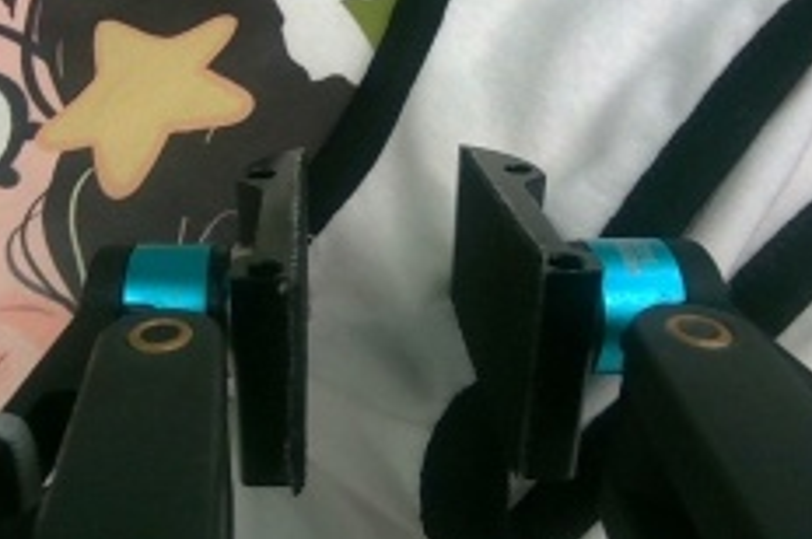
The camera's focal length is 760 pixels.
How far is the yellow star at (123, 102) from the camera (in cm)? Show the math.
Physical span: about 3.8 cm
Edge pixels: (52, 149), (237, 28)
Apparent span = sqrt((237 - 52)^2 + (149 - 28)^2) = 221 px
Depth = focal length * physical span / apparent span = 760 * 3.8 / 221 = 13.1 cm
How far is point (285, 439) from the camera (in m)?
0.078
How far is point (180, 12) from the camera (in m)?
0.138
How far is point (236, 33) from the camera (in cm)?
13.5
